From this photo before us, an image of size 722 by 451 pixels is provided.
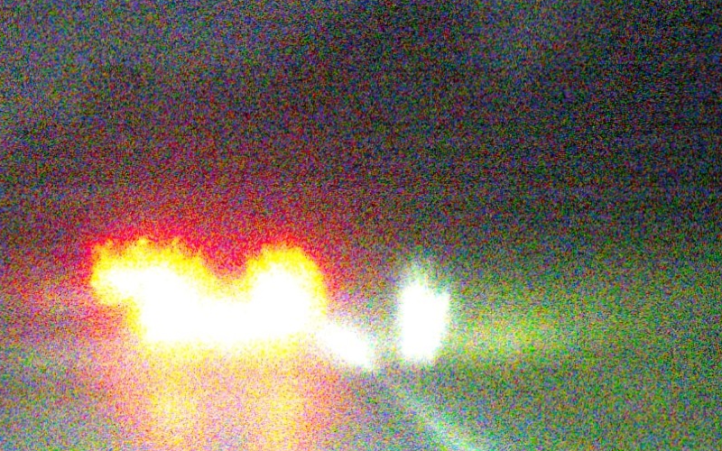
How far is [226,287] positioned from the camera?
36436mm

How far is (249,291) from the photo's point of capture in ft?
120

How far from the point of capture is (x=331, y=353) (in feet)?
120

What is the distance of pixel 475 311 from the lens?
49.1 m

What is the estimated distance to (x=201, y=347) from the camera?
119 feet
